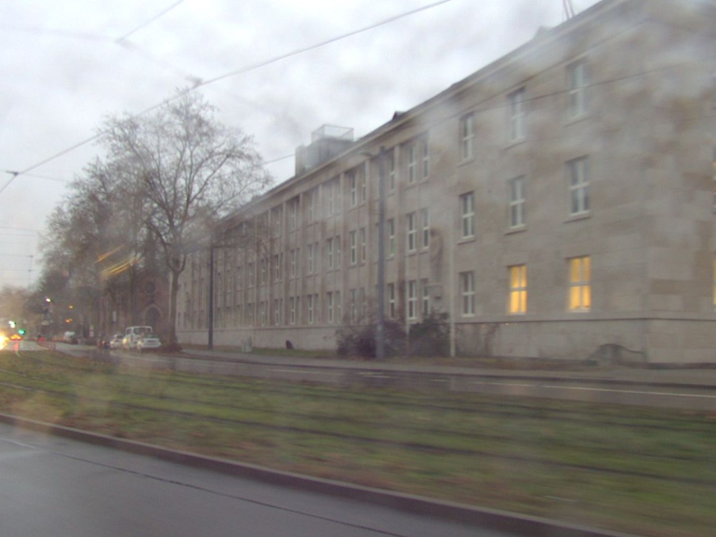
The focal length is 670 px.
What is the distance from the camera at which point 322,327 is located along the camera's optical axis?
146ft

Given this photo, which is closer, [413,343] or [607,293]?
[607,293]

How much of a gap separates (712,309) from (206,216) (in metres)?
29.1

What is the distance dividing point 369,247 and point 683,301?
1908 centimetres

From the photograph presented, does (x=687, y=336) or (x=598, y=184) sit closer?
(x=687, y=336)

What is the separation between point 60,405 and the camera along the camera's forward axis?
12.1 meters

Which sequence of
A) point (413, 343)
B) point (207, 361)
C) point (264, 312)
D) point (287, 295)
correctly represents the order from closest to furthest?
point (413, 343), point (207, 361), point (287, 295), point (264, 312)

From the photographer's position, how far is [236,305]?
62595 mm

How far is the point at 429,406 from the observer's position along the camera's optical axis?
41.4 ft

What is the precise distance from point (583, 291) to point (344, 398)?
1419 centimetres

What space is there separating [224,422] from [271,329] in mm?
43415

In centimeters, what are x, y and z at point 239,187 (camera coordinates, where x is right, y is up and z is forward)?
(-834, 554, 4719)

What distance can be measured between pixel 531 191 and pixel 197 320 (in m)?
53.1

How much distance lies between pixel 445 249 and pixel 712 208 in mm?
11431

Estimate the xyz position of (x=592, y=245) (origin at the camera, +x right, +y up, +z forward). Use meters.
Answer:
(8.20, 0.76, 25.10)

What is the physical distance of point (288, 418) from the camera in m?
10.8

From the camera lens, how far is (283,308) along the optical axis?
51045 millimetres

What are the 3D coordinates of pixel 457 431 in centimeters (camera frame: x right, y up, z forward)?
(138, -223, 960)

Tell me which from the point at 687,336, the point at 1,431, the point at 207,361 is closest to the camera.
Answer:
the point at 1,431

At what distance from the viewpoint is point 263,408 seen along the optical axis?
12.1 m

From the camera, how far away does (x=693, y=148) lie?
2425cm

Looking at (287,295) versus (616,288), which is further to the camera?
(287,295)

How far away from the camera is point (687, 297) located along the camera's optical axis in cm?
2356
